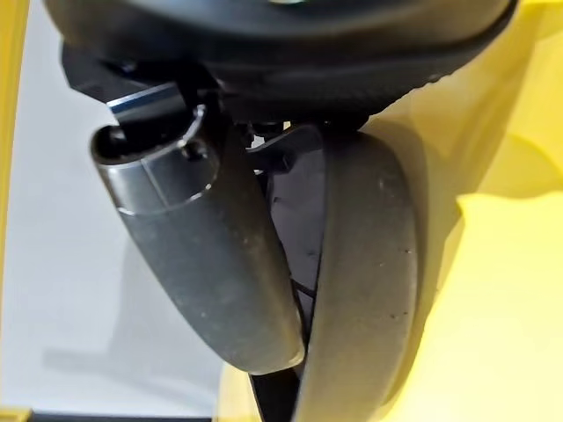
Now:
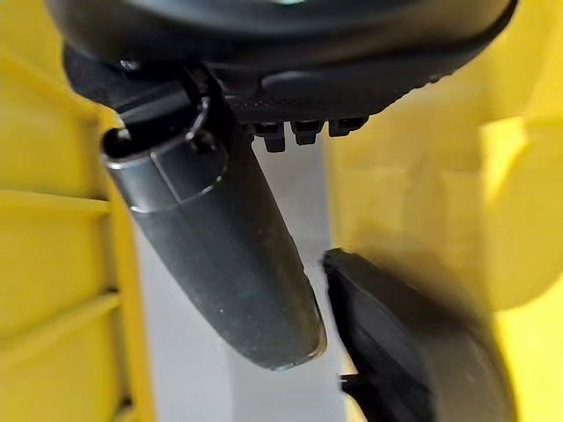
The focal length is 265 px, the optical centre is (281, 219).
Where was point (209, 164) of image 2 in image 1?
on the gripper
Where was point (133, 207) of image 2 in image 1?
on the gripper
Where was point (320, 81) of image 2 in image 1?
on the gripper
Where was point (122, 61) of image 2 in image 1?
on the gripper
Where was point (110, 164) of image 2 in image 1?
on the gripper
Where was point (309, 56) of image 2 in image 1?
on the gripper
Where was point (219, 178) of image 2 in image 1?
on the gripper
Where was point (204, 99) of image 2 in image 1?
on the gripper
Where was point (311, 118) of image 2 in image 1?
on the gripper
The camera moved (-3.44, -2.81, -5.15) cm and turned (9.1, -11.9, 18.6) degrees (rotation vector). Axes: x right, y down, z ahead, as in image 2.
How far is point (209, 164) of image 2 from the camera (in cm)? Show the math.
Match in image 1: it moves with the camera, so can't triangulate
Depth ≈ 5.5 cm
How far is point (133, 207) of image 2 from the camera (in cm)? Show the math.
Match in image 1: it moves with the camera, so can't triangulate
Depth ≈ 5.6 cm
